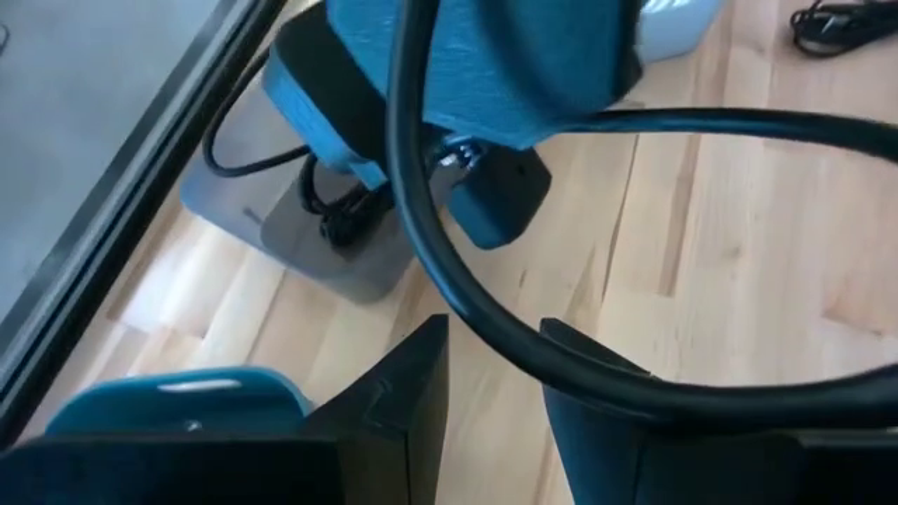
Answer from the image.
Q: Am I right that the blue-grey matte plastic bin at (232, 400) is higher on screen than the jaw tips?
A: No.
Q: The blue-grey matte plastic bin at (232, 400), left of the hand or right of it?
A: Left.
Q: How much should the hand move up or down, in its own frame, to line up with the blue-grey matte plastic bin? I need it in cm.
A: Down by 12.2 cm.
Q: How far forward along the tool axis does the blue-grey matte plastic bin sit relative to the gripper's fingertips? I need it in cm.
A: About 13.4 cm.
